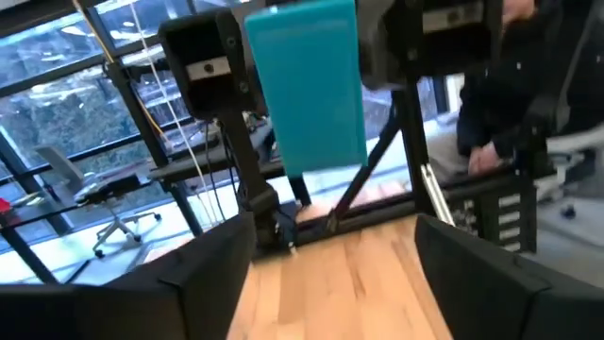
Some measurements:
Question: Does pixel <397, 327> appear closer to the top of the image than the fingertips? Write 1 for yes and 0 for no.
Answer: 0

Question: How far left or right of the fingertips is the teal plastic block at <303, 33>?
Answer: left 0.011m

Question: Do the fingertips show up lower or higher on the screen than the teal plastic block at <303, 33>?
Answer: lower

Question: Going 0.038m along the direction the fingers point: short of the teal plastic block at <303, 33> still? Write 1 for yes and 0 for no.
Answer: 0

